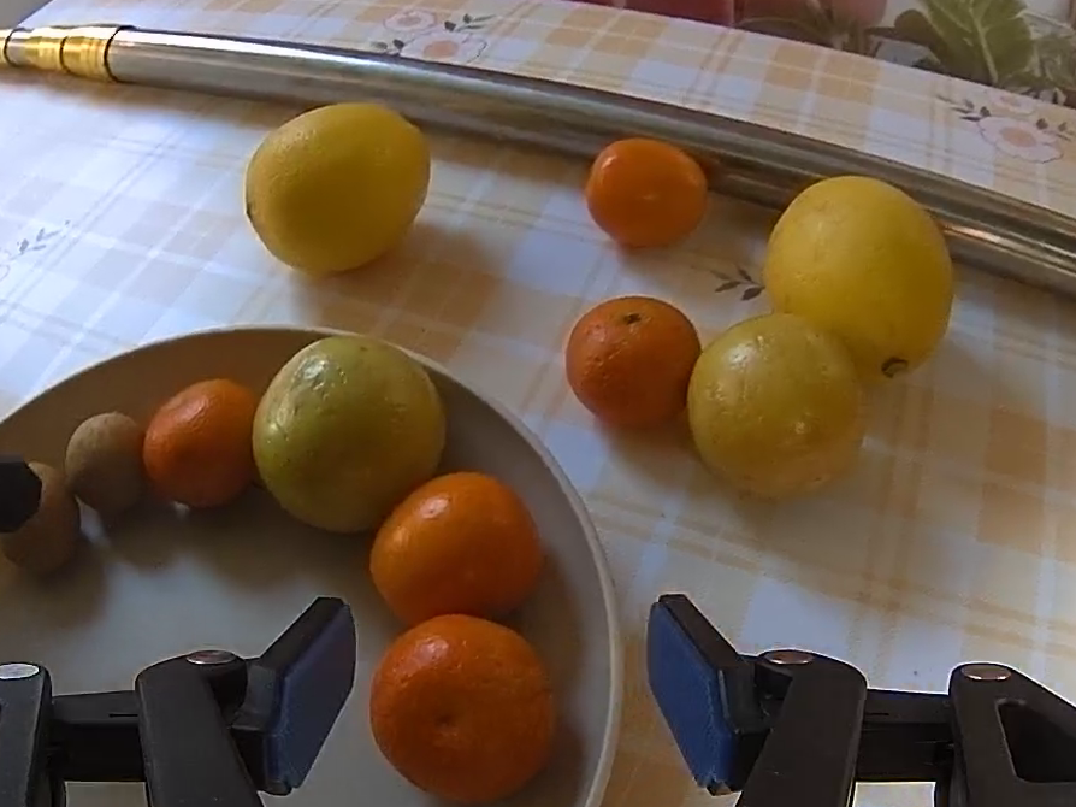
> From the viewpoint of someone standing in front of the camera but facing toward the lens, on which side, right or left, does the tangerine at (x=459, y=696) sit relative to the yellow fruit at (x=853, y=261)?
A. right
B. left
A. right
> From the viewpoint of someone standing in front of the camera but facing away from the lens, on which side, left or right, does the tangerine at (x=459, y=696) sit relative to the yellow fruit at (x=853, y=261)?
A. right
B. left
B. left
